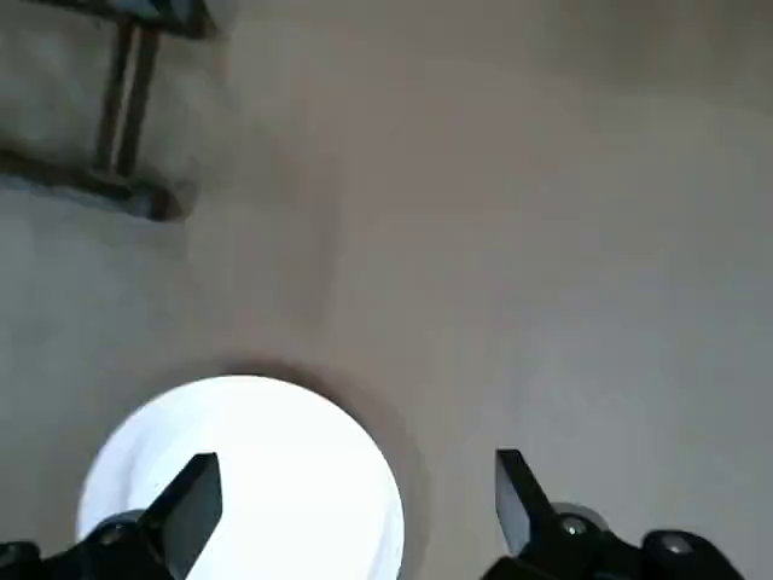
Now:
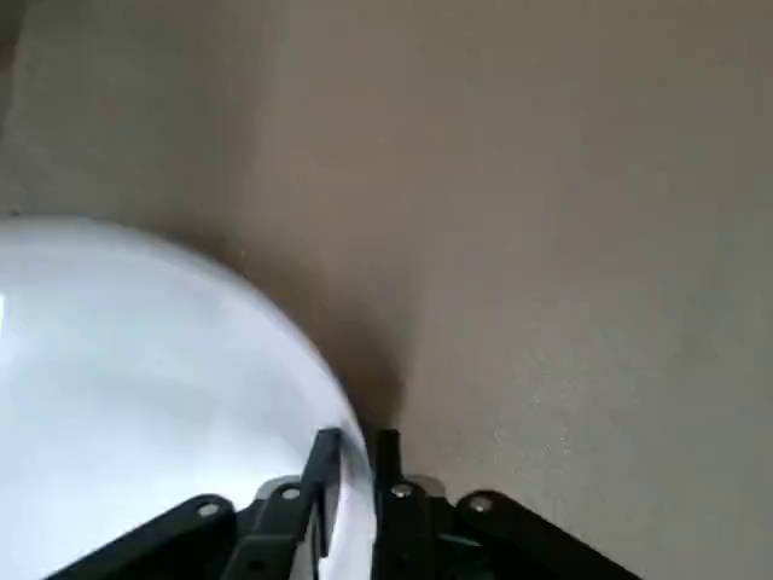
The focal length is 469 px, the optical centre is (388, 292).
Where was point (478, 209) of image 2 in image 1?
[441, 287]
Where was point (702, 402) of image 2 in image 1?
[576, 390]
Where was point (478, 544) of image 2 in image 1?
on the gripper
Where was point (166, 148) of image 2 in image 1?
[270, 262]
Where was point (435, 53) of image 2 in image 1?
[413, 204]
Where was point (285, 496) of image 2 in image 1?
on the gripper
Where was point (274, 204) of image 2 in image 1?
[329, 289]
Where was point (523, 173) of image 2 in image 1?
[465, 266]
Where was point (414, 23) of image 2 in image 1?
[401, 189]
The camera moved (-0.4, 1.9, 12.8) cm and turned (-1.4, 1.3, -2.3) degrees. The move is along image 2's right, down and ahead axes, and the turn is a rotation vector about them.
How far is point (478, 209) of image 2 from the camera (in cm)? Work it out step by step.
In image 1: (441, 287)
Lens distortion: small
Without the rotation = (441, 287) rotated by (1.4, -1.3, 2.3) degrees = (431, 277)
Disparity in y = 277 − 209 = 68 px
Pixels from centre = 277 − 292 = -15 px
Depth = (focal length × move down − pixels from centre × move ahead) ÷ disparity = (469 × 1.9 − (-15) × 12.8) ÷ 68 = (891.1 − (-192)) ÷ 68 = 1083.1 ÷ 68 = 15.9 cm
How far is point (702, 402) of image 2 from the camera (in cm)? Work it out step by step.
In image 1: (576, 390)
Lens distortion: small
Without the rotation = (576, 390) rotated by (1.4, -1.3, 2.3) degrees = (559, 384)
Disparity in x = 559 − 702 = -143 px
Pixels from centre = 559 − 388 = 171 px
Depth = (focal length × move right − pixels from centre × move ahead) ÷ disparity = (469 × (-0.4) − 171 × 12.8) ÷ (-143) = (-187.6 − 2188.8) ÷ (-143) = -2376.4 ÷ (-143) = 16.6 cm
